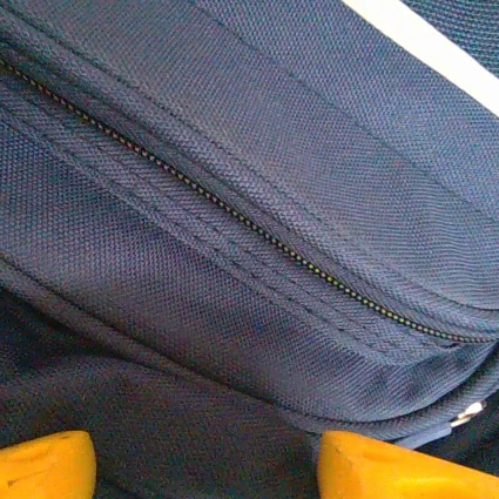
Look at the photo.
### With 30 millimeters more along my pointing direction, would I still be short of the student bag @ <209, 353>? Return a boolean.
False

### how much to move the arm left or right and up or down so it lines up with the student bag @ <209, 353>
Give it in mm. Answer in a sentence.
The planar move that aligns the end effector with the student bag @ <209, 353> is 2 millimeters to the right and 14 millimeters up.

